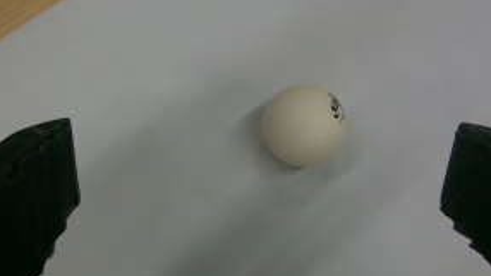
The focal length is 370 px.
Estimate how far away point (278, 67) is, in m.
0.22
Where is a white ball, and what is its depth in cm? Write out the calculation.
Pixel: (304, 117)
Opposite edges: (263, 126), (345, 126)
Size in the image = 345 − 263 = 82 px
True size ≈ 3.8 cm
Distance from the camera = focal length × true size / size in the image = 370 × 3.8 / 82 = 17.1 cm
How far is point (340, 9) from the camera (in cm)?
23.4
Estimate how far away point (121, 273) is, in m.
0.18
